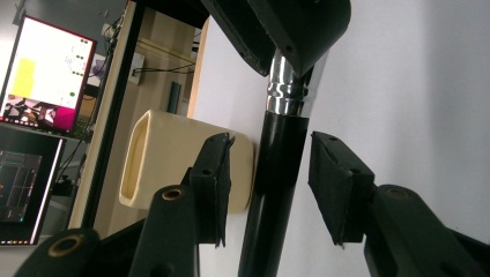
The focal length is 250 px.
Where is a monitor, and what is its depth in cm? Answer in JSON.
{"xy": [47, 70], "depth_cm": 142.2}
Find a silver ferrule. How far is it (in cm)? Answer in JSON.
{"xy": [290, 100], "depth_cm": 8.7}
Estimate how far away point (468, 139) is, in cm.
12.1
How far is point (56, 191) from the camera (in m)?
1.520
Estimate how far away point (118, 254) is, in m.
0.063
